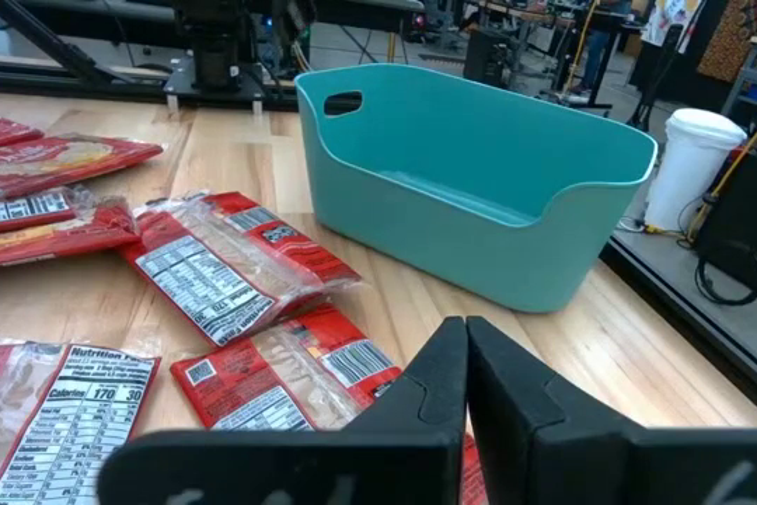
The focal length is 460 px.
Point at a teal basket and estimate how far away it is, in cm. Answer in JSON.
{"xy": [477, 180], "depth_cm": 48.8}
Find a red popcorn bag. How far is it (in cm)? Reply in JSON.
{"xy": [234, 265], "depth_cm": 29.6}
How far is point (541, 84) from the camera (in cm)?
482.7
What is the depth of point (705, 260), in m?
2.264
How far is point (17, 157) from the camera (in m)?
0.392
